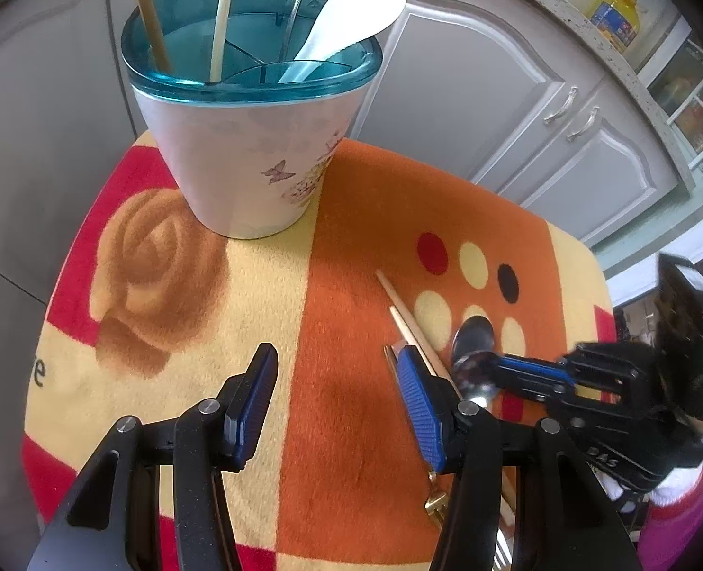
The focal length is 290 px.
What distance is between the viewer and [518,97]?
37.2 centimetres

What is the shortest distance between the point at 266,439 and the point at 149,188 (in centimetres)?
19.1

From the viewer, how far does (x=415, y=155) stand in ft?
1.811

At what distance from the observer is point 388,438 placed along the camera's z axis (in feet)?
0.517

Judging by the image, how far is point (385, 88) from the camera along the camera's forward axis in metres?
0.420

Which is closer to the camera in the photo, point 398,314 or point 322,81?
point 322,81

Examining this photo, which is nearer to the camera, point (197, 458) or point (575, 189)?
point (197, 458)

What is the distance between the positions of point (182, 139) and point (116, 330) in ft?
0.399

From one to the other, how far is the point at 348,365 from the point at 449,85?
18.72 inches

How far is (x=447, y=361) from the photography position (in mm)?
187

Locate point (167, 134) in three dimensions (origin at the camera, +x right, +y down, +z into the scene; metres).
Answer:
(-0.073, -0.061, 0.089)

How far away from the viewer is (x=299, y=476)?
0.444 feet

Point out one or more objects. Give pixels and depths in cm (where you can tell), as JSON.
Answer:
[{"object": "white spoon", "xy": [354, 15]}, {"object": "floral utensil holder", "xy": [256, 162], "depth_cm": 10.7}, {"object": "gold-coloured fork", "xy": [435, 499], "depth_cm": 14.8}]

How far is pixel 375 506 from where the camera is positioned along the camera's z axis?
0.454ft

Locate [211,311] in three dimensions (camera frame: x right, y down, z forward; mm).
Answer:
(-82, 15, 156)

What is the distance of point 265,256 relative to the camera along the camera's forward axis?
17.8 centimetres

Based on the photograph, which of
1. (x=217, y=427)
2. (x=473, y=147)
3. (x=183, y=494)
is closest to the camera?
(x=183, y=494)

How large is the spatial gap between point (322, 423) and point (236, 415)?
0.088m
